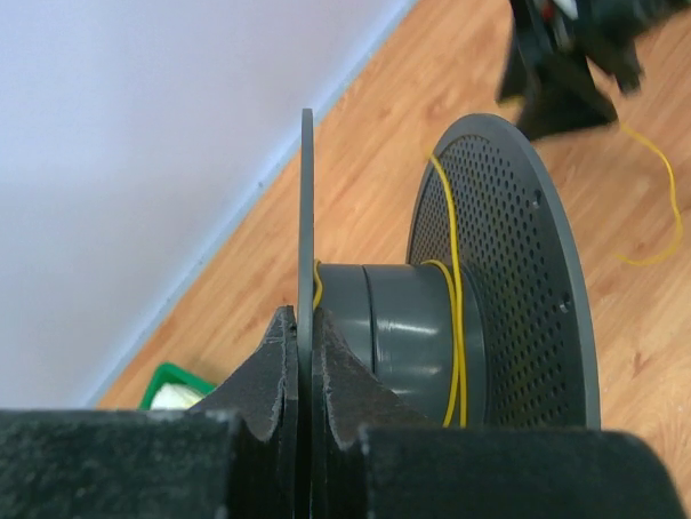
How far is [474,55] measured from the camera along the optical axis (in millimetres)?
656

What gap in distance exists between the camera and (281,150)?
0.746 metres

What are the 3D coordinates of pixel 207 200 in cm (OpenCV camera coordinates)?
(-20.1, -8.5, 70.3)

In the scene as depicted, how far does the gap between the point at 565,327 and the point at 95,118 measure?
566 millimetres

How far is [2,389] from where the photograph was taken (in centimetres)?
62.9

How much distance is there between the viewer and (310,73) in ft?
2.342

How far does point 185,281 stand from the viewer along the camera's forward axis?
733mm

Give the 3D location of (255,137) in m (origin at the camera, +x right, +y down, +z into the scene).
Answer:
(-0.131, -0.175, 0.704)

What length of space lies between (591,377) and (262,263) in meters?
0.587

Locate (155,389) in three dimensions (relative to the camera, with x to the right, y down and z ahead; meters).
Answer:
(-0.235, 0.160, 0.594)

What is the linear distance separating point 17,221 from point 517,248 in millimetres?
579

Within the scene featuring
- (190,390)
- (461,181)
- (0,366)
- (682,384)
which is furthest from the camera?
(0,366)

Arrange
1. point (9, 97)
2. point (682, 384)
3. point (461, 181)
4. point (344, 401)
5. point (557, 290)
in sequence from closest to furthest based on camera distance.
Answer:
point (344, 401) → point (557, 290) → point (461, 181) → point (682, 384) → point (9, 97)

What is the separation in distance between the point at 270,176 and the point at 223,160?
0.081m

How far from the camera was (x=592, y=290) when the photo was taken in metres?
0.488

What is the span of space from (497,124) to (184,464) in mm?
158

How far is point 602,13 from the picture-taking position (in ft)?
0.956

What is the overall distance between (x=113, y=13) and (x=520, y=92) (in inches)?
16.40

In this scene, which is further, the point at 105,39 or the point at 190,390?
the point at 190,390

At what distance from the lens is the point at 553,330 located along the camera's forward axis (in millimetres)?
131

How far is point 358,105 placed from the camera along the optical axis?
0.712 m

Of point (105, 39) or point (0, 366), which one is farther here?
point (0, 366)

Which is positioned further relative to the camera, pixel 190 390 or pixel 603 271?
pixel 190 390
